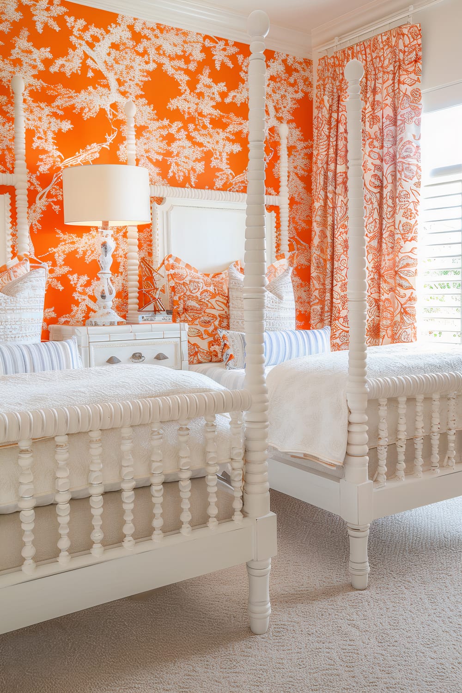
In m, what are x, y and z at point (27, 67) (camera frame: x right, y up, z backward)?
(-1.13, 1.55, -3.29)

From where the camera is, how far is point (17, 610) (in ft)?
4.30

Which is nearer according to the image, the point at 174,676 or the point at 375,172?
the point at 174,676

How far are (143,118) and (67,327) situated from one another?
1.47m

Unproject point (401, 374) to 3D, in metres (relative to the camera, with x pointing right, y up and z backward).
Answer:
(0.60, -0.10, -2.09)

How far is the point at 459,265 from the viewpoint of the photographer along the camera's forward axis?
3602mm

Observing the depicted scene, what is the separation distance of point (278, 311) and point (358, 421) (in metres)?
1.66

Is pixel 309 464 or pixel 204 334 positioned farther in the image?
pixel 204 334

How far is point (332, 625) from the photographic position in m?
1.75

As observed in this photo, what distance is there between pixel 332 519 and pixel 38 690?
1.46 meters

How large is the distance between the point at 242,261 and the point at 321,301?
2.34ft

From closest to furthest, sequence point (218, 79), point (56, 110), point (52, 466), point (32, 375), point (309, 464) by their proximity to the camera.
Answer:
1. point (52, 466)
2. point (32, 375)
3. point (309, 464)
4. point (56, 110)
5. point (218, 79)

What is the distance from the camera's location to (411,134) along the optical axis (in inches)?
143

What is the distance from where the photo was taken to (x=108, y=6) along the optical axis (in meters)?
3.53

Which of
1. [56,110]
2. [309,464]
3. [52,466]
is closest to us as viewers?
[52,466]

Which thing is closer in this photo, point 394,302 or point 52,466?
point 52,466

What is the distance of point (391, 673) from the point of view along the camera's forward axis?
1529 mm

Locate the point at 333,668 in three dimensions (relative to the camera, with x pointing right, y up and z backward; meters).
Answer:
(0.27, -0.84, -1.56)

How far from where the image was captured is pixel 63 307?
3.47 m

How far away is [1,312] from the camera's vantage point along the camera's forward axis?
8.50 feet

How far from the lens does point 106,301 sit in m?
3.31

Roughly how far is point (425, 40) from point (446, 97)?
0.40 m

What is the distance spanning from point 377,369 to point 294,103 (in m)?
2.95
